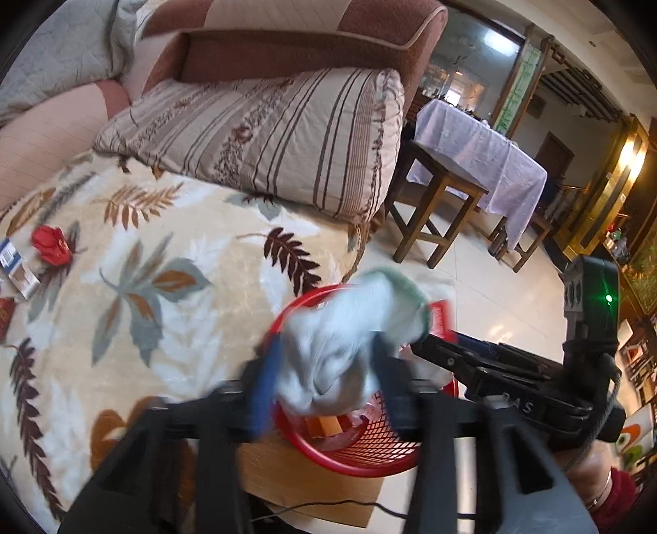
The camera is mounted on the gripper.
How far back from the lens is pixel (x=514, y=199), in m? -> 1.307 m
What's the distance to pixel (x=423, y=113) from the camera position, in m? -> 1.218 m
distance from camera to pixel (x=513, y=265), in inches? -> 61.7 in
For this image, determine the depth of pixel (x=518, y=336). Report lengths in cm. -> 101.5 cm
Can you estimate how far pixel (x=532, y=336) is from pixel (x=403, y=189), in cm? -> 118.9 cm
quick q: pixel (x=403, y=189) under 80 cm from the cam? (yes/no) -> no
